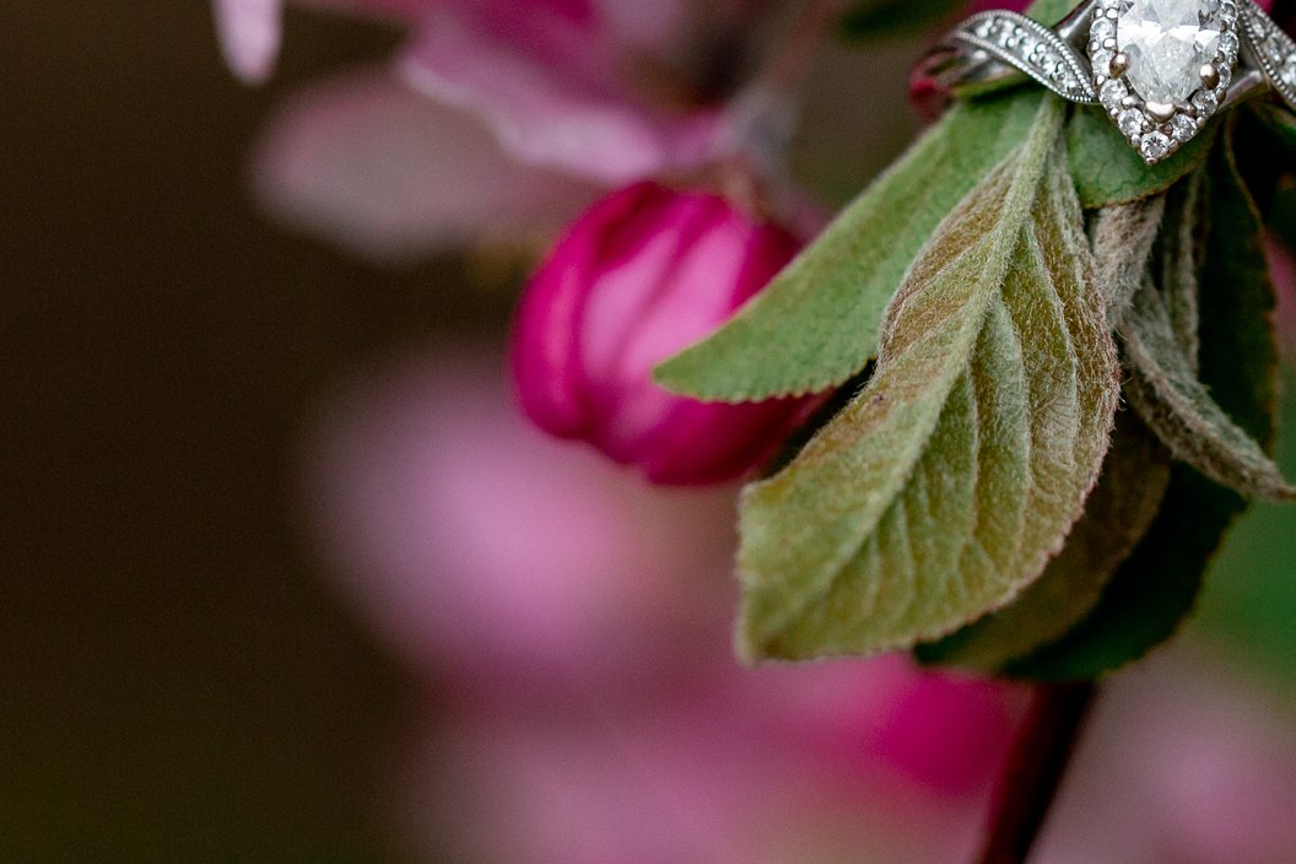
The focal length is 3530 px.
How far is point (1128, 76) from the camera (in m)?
0.17
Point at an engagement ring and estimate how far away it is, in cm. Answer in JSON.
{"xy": [1155, 52], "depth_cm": 16.6}
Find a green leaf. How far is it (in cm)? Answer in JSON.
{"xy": [946, 431], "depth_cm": 16.2}
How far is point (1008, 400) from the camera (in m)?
0.16
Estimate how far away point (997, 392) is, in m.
0.16
